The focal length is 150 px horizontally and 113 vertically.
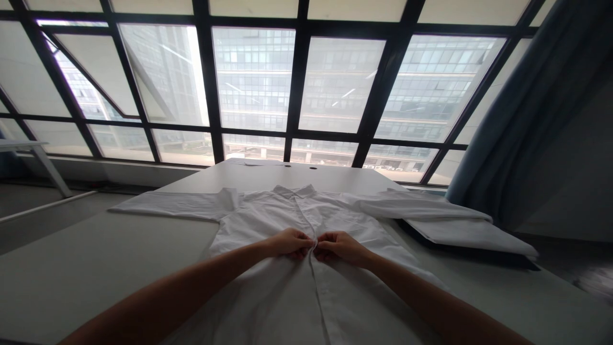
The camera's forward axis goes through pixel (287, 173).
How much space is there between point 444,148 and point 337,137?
1.293 meters

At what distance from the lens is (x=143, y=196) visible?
0.587m

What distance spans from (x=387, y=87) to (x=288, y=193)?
1.699 meters

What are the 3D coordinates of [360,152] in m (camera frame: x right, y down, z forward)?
(0.815, -0.320, 1.717)

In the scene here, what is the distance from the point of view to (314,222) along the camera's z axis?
44.5 cm

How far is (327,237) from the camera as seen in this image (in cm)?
37.8

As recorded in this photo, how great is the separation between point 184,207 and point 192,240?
19.6cm

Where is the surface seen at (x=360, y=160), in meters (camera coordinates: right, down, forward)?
(0.841, -0.215, 1.791)

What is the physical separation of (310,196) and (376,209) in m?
0.254

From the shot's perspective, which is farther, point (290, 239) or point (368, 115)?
point (368, 115)

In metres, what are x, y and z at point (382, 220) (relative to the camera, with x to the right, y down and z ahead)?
(0.327, 0.216, 0.534)

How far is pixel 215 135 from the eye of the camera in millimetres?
1717

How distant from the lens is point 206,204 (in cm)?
56.1

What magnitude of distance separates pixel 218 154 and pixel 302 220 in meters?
1.730

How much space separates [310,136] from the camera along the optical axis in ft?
5.251

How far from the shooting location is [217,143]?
177.3 centimetres

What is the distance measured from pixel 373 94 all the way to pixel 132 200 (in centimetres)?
199.8

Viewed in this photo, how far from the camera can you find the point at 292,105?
1.469m

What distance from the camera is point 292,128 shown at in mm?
1526
